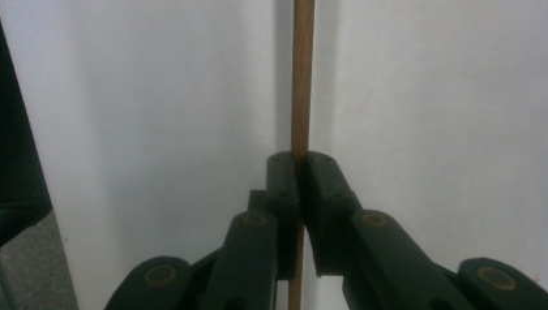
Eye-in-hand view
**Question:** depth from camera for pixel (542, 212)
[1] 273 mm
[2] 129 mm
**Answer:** 2

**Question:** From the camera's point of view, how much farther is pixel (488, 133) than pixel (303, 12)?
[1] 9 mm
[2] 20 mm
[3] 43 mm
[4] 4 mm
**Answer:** 3

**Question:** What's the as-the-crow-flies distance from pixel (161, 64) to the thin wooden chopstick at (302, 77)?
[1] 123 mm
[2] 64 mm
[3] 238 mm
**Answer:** 2

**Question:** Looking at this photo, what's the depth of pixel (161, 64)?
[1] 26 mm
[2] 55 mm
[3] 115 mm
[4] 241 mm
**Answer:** 3

